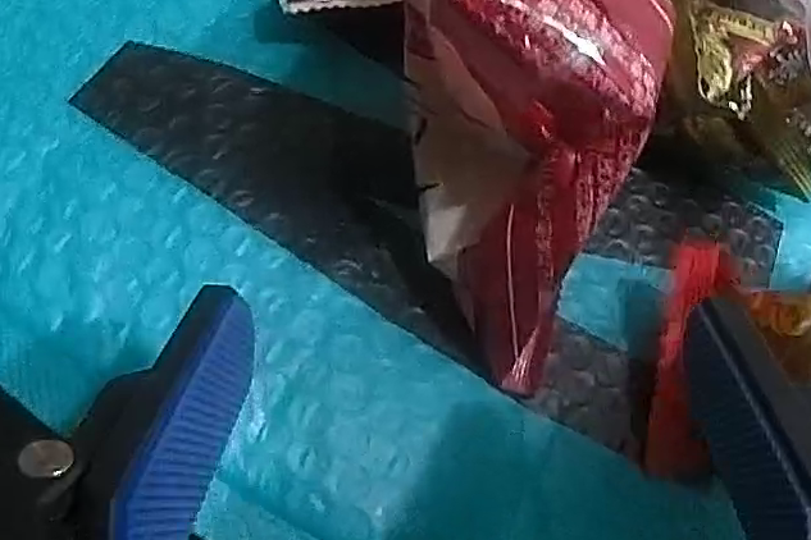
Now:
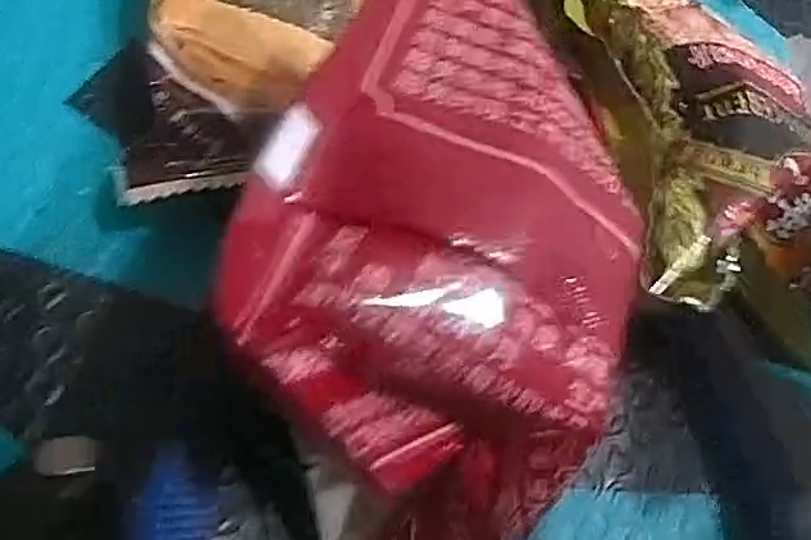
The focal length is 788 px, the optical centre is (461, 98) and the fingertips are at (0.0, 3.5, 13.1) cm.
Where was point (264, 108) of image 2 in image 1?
out of view
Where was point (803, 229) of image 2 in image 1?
[794, 79]
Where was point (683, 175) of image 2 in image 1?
[712, 28]
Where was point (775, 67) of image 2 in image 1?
out of view
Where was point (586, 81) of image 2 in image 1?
out of view
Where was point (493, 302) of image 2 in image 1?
[589, 19]
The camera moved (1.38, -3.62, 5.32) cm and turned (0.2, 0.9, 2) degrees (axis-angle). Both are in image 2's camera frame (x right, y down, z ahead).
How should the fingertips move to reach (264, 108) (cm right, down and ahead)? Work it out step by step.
Same point in image 1: out of view, so can't triangulate
Depth by eye ≈ 14.1 cm
Right of the camera = (x − centre x) × depth ÷ focal length = (264 − 461) × 14.1 ÷ 788 = -3.5 cm
Down from the camera = (y − centre y) × depth ÷ focal length = (108 − 98) × 14.1 ÷ 788 = 0.2 cm
Offset = (right, down, depth) − fingertips = (-3.5, 0.2, 14.1) − (0.0, 3.5, 13.1) = (-3.5, -3.3, 1.0) cm
Between the fingers? no
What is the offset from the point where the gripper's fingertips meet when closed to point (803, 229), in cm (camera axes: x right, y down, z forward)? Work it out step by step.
Same point in image 1: (794, 79)
Lens distortion: too large to triangulate
Depth by eye ≈ 13.1 cm
Right of the camera ≈ 6.2 cm
Down from the camera ≈ 2.4 cm
Offset = (right, down, depth) − fingertips = (6.2, 2.4, 13.1) − (0.0, 3.5, 13.1) = (6.2, -1.1, 0.0) cm
Between the fingers? no
